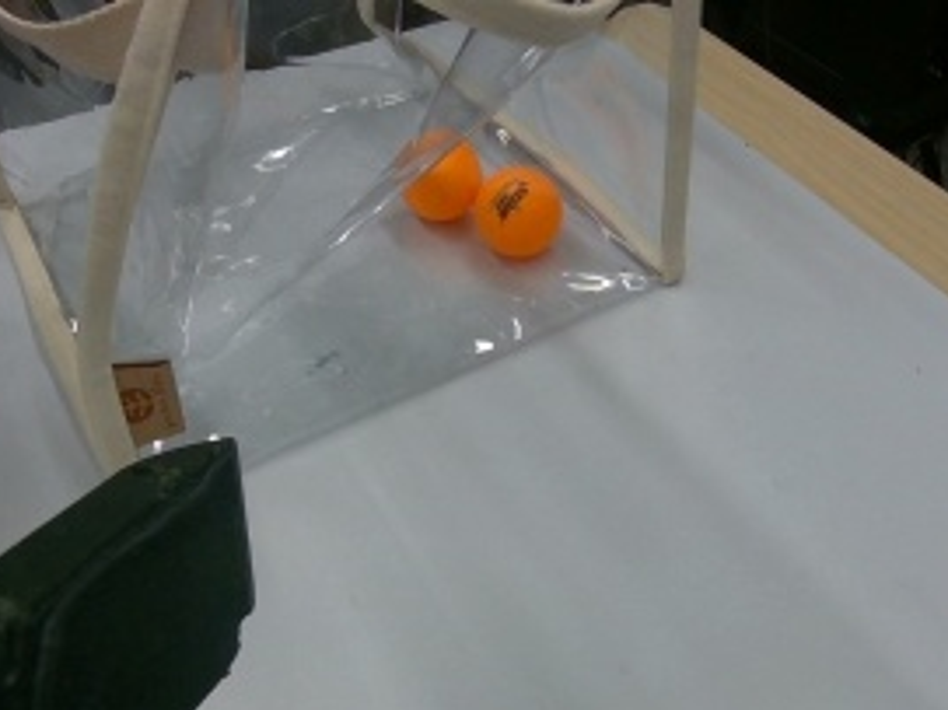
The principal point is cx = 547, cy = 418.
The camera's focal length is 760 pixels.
[request] What is the position of the orange ball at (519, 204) expressed in the camera frame? Axes: x right, y down, z forward. Answer in meters.
[reply] (-0.012, -0.093, 0.329)
[request] Identify the small brown square label and give its position relative to the camera as x, y, z in meters, using the axes x right, y down, z forward.
[reply] (-0.131, -0.014, 0.247)
